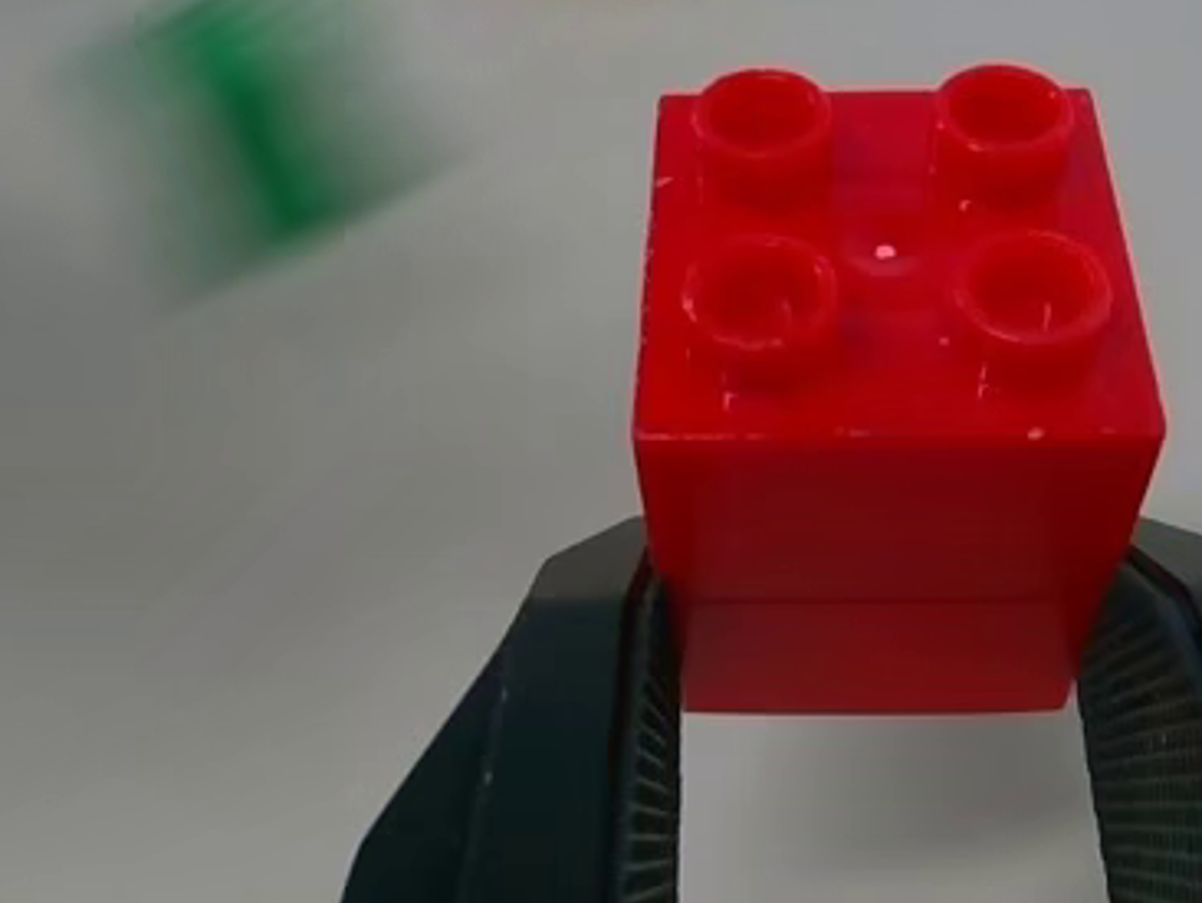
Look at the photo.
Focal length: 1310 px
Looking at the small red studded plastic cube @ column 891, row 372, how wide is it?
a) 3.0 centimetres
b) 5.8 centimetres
a
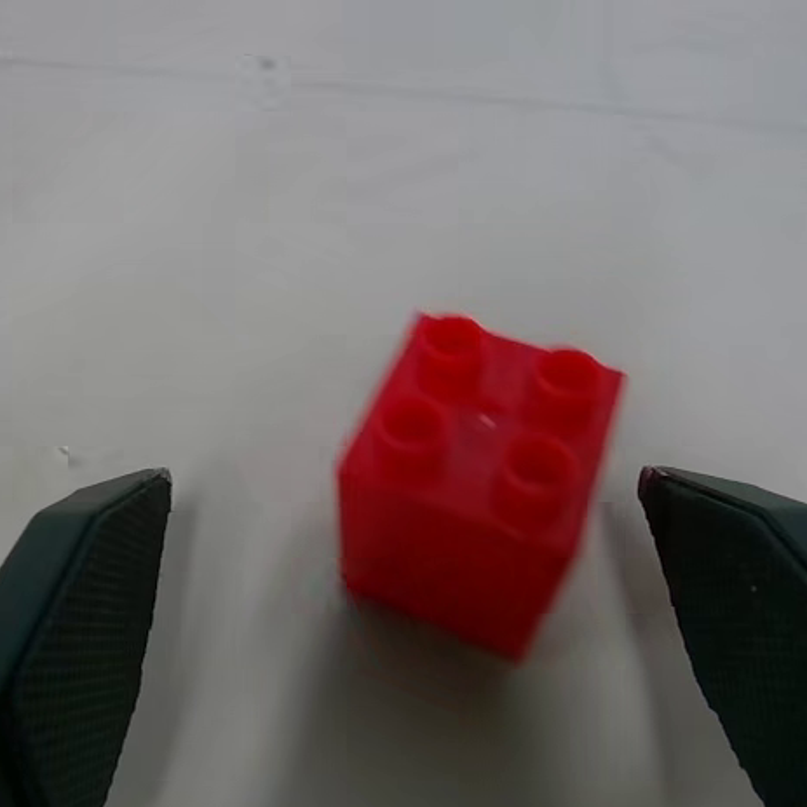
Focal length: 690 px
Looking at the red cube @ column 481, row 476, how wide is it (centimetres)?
3.0 centimetres
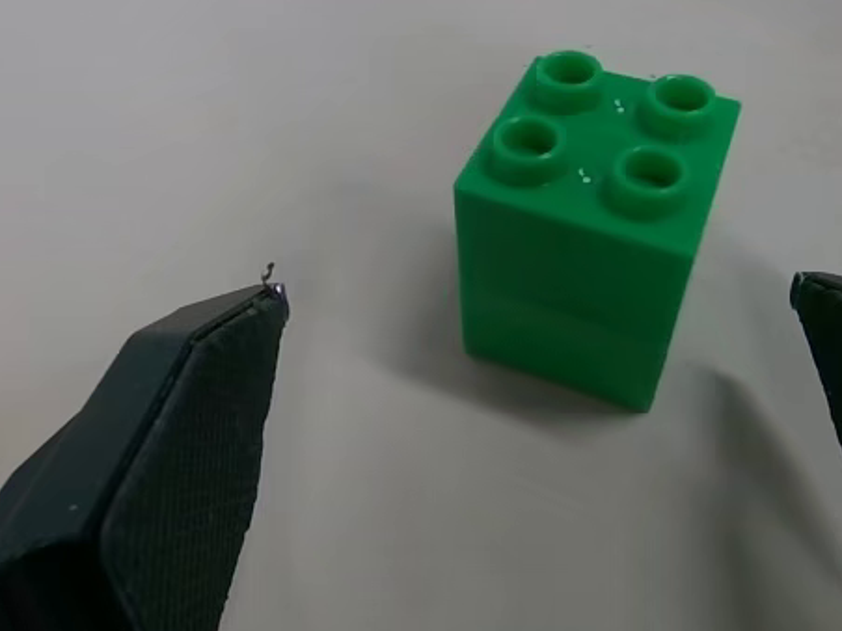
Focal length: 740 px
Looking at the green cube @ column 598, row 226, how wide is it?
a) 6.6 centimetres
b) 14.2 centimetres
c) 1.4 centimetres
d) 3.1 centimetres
d
